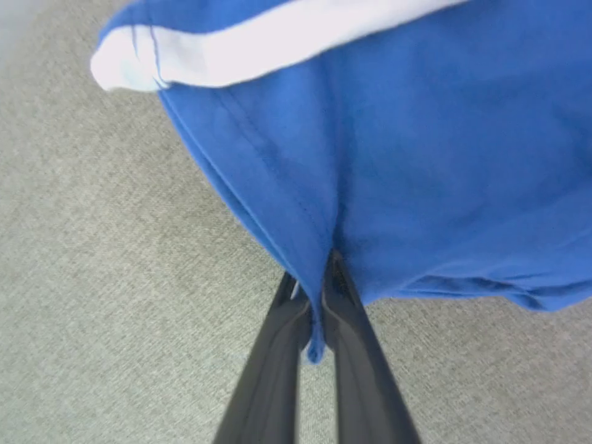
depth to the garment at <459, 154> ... 10.2 cm
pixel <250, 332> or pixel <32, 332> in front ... pixel <250, 332>
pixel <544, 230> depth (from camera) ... 9.3 cm
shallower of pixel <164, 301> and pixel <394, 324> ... pixel <394, 324>
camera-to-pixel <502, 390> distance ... 11.7 cm
